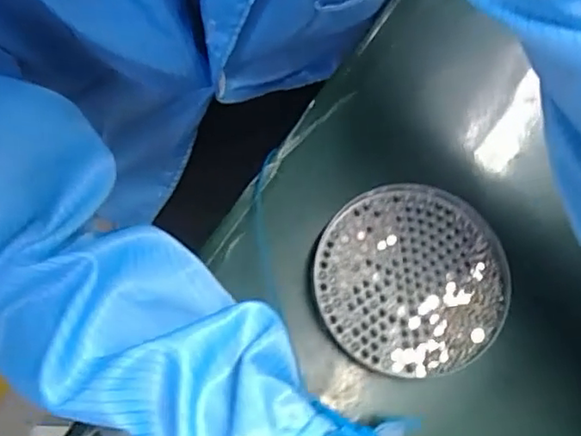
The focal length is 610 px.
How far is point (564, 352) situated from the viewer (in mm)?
387

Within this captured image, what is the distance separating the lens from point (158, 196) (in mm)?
587

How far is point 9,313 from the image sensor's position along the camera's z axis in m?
0.315

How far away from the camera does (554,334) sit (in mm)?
394

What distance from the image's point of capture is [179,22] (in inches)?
13.60

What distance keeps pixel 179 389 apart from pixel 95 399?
39 mm

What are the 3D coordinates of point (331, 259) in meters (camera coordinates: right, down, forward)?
(0.025, 0.026, 0.377)

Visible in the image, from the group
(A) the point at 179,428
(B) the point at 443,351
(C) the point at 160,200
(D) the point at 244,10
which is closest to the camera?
(A) the point at 179,428

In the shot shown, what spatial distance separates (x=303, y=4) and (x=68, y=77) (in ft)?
0.525

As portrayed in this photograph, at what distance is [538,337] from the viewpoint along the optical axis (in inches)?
15.56

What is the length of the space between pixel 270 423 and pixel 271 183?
0.171 meters

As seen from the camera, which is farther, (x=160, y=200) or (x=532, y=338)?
(x=160, y=200)

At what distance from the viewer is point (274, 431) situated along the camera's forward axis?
0.884 ft

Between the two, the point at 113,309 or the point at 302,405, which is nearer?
the point at 302,405

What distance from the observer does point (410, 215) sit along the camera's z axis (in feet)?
1.271

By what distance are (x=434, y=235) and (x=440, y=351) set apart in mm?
70

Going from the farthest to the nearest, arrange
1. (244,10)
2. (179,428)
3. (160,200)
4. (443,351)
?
1. (160,200)
2. (443,351)
3. (244,10)
4. (179,428)

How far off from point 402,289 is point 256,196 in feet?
0.356

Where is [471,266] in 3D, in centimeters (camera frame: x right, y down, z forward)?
(11.0, 3.0, 37.9)

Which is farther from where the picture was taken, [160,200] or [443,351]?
[160,200]

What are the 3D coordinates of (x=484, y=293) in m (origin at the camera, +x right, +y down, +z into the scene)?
(0.116, 0.045, 0.372)

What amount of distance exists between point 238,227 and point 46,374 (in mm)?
149

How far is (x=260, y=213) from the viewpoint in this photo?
39.4 centimetres
